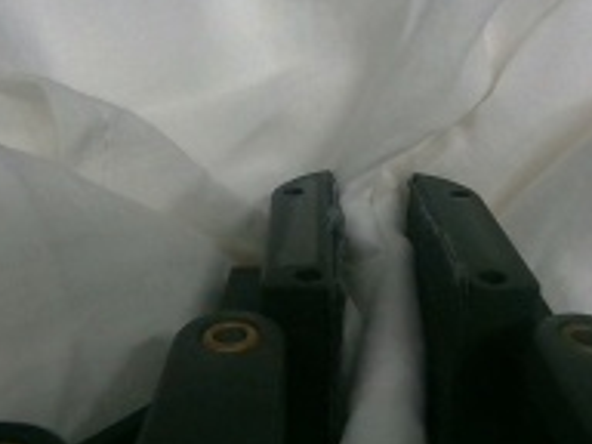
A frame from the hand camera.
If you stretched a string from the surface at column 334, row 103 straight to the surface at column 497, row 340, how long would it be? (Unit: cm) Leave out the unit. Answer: 6
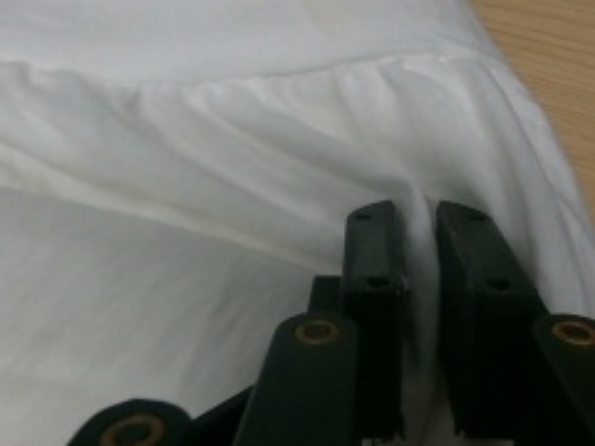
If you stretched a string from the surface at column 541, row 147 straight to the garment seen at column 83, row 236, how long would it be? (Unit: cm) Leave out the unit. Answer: 10
